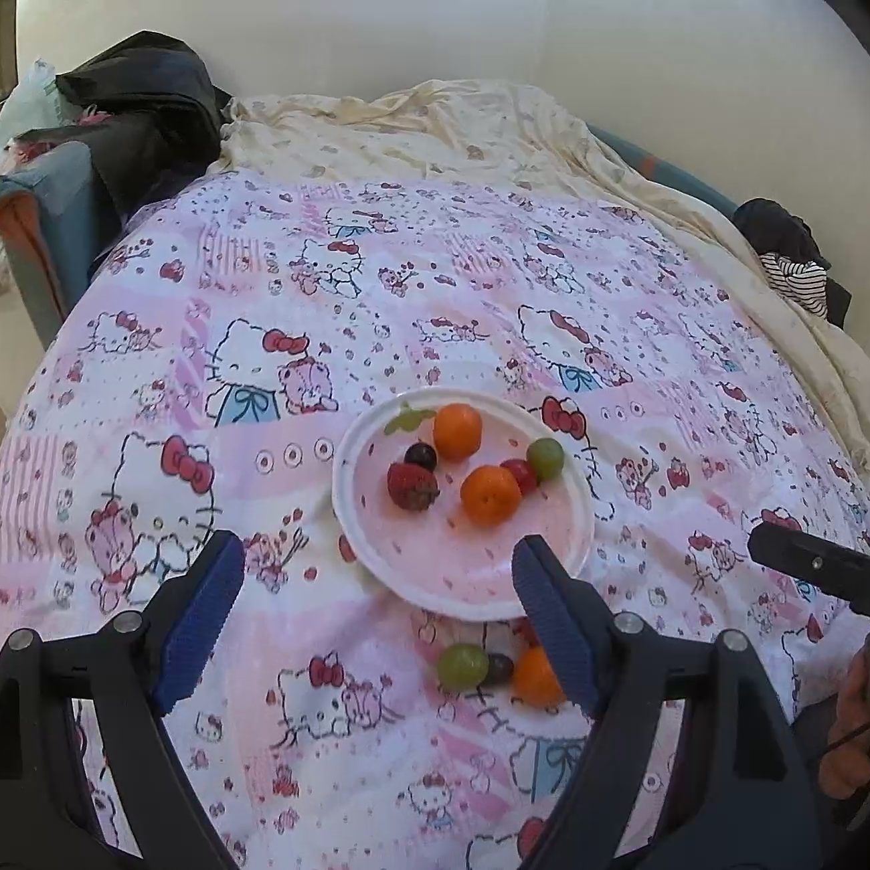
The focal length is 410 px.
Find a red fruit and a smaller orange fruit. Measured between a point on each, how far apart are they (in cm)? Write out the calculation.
Red fruit: pixel (413, 487), depth ~ 28.0 cm
Smaller orange fruit: pixel (491, 494), depth ~ 27.3 cm
Offset in the image plane ~ 5.4 cm
Depth offset = 28.0 - 27.3 = 0.7 cm
Straight-line distance = sqrt(offset in the image plane**2 + depth offset**2) = sqrt(5.4**2 + 0.7**2) = 5.4 cm
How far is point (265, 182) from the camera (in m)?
0.658
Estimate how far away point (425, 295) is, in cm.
45.8
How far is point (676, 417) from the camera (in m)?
0.355
